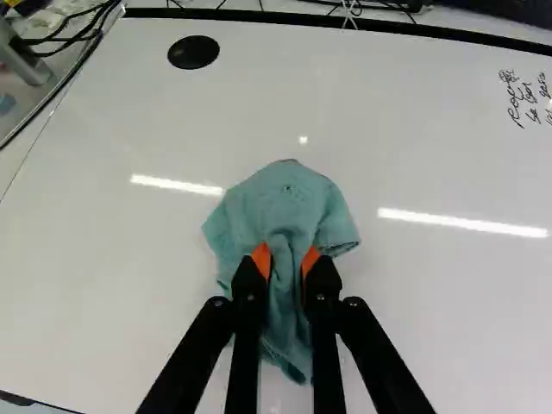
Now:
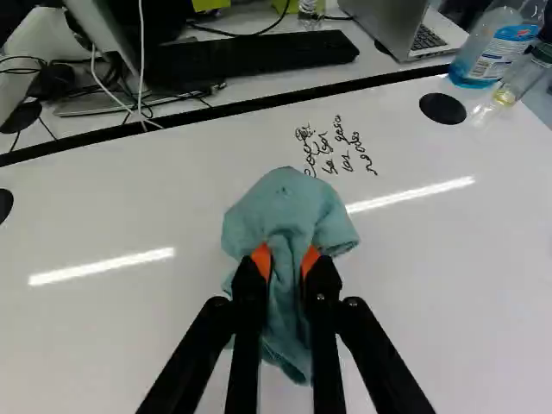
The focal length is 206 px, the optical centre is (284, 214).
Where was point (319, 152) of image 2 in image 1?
[523, 98]
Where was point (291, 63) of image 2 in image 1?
[503, 10]
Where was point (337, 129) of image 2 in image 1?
[542, 85]
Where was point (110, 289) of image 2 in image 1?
[317, 145]
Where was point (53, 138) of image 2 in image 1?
[262, 8]
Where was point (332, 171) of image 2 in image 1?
[535, 119]
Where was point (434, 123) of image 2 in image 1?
out of view
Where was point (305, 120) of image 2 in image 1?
[511, 66]
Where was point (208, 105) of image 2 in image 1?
[413, 21]
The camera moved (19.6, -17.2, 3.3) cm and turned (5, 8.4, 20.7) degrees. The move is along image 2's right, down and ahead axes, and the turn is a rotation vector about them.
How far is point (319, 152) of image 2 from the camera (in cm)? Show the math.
In image 1: (523, 98)
Lens distortion: too large to triangulate
Depth by eye ~ 35.9 cm
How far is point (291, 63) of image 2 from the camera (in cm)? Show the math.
In image 1: (503, 10)
Lens distortion: too large to triangulate
Depth by eye ~ 43.1 cm
